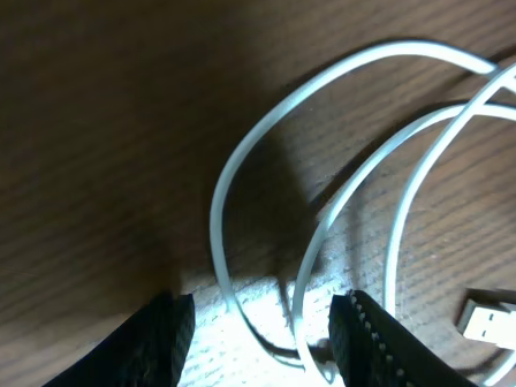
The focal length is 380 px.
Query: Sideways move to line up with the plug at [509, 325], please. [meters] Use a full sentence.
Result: Relative to the jaws, the side-to-side position of the plug at [509, 325] is 0.080 meters right.
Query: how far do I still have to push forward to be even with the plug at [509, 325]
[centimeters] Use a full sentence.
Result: Moving straight along its axis, the tool tip reaches the level of the plug at [509, 325] after 1.6 centimeters.
